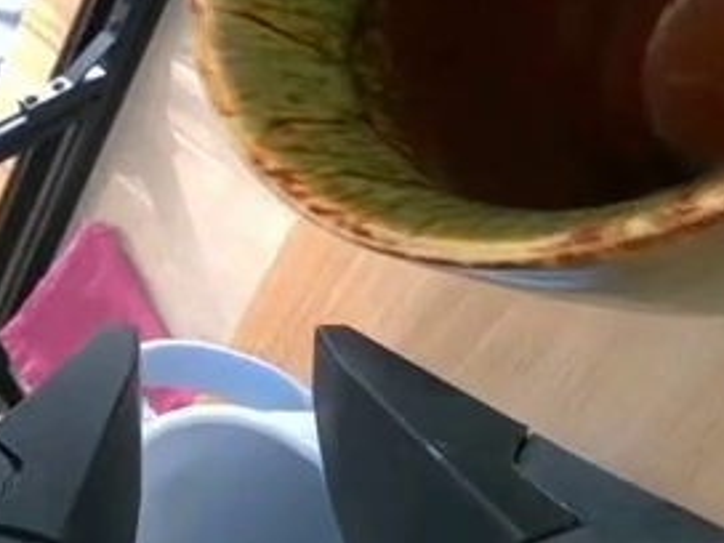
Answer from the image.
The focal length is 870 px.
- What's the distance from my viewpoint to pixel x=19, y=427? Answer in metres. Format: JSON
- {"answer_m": 0.070}
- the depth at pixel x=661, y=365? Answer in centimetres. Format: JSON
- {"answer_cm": 19.0}
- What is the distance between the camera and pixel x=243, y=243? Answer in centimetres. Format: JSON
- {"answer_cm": 47.2}
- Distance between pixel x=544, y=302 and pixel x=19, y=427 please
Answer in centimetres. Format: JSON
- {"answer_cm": 15.1}
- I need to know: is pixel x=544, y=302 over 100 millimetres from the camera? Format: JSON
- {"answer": true}
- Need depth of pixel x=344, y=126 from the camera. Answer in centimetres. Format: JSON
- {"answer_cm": 11.6}
